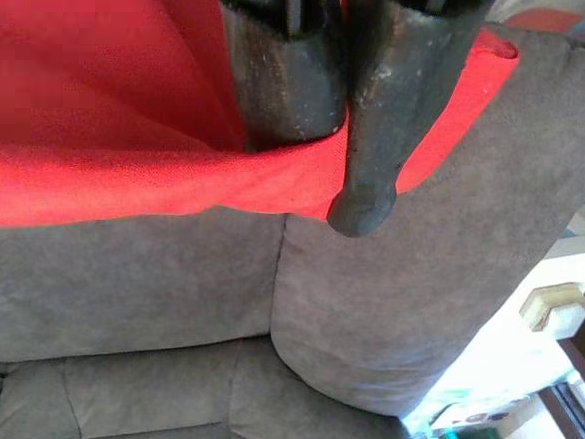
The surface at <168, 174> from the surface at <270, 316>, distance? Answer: Around 62.0cm
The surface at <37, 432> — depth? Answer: Around 60.2cm
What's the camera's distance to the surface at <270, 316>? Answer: Around 65.8cm
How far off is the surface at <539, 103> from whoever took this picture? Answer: Around 28.8cm
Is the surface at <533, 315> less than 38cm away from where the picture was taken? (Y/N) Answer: N
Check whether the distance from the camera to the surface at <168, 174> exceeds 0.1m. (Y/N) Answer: N
